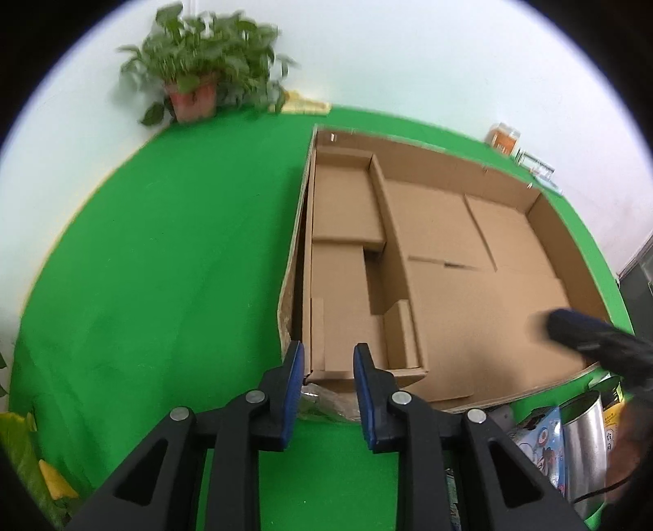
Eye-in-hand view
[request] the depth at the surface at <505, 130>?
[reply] about 53.0 cm
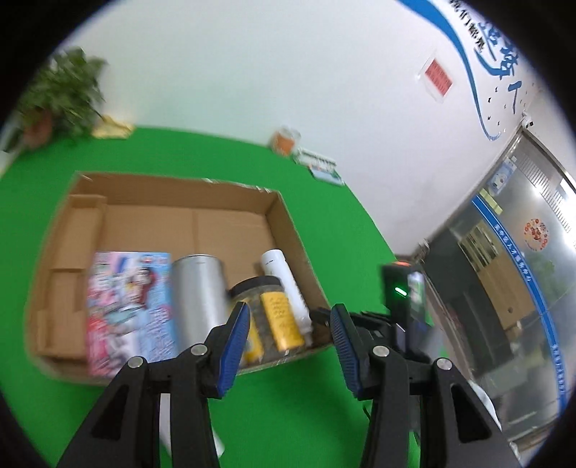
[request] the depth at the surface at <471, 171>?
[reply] about 130.6 cm
